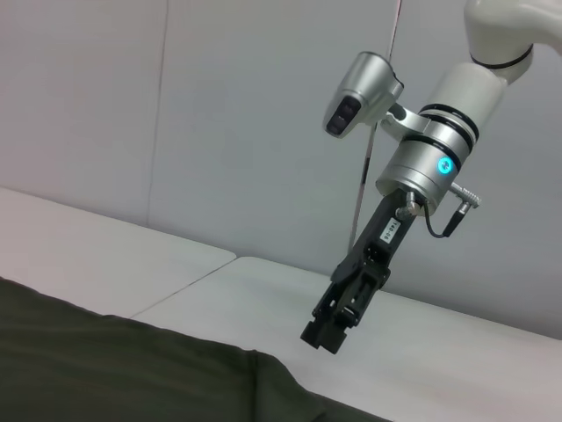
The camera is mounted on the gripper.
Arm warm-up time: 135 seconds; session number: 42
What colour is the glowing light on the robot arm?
Light blue
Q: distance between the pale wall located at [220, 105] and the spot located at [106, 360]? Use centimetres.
approx. 47.6 centimeters
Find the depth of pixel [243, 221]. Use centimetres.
approx. 88.6 centimeters
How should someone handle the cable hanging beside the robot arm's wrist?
Gently, without pulling or snagging it
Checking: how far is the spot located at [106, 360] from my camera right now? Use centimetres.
approx. 51.0 centimeters
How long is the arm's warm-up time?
135 seconds
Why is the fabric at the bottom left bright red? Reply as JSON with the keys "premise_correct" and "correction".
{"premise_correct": false, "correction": "The fabric at the bottom left is dark green, not bright red."}
